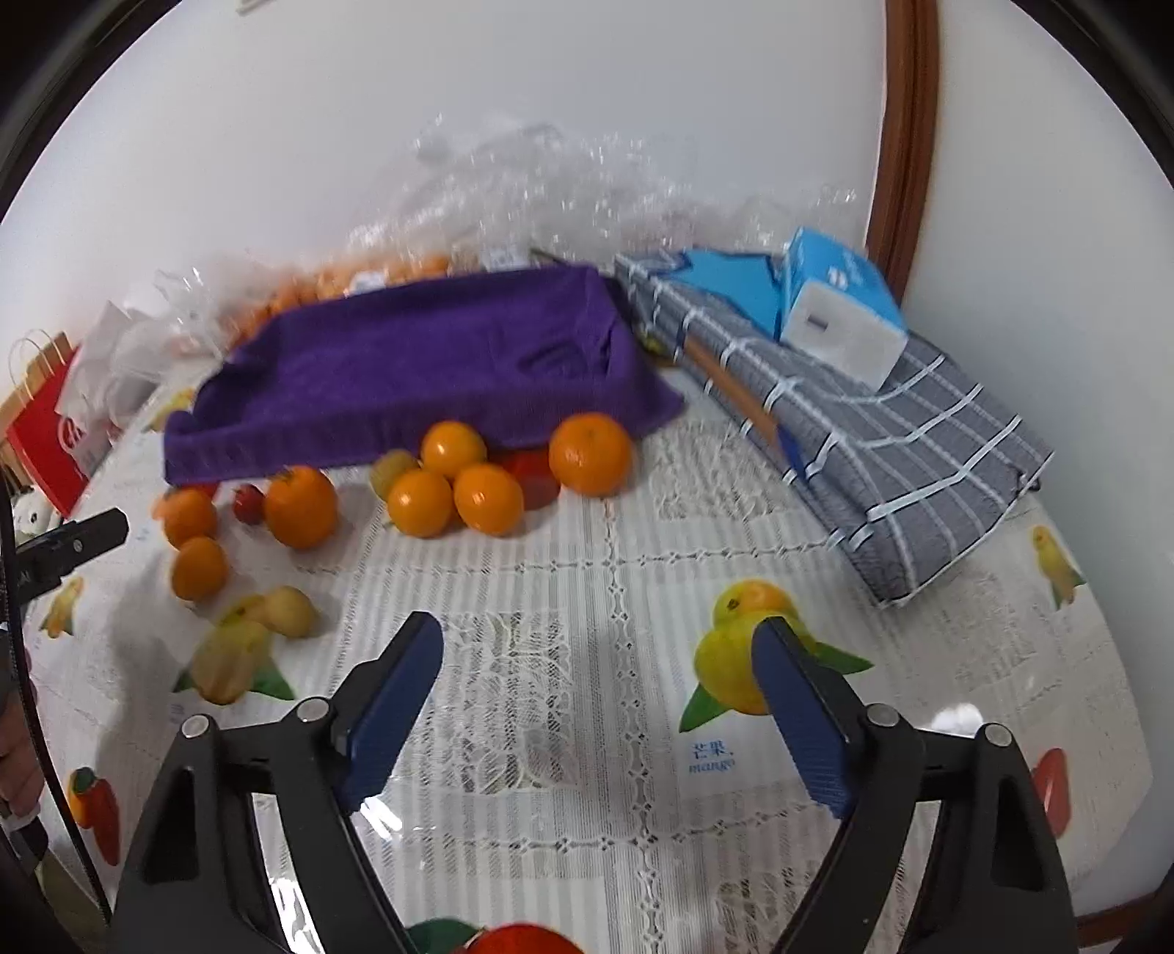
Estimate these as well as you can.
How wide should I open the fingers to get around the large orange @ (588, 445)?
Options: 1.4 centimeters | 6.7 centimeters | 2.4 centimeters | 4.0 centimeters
4.0 centimeters
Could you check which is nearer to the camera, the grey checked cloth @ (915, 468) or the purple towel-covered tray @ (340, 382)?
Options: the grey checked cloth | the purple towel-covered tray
the grey checked cloth
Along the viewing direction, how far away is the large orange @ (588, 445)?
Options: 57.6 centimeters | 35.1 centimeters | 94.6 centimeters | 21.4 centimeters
21.4 centimeters
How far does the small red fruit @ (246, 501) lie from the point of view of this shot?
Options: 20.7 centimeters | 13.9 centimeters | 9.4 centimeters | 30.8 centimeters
20.7 centimeters
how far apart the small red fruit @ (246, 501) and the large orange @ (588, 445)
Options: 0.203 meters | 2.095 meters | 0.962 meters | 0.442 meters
0.203 meters
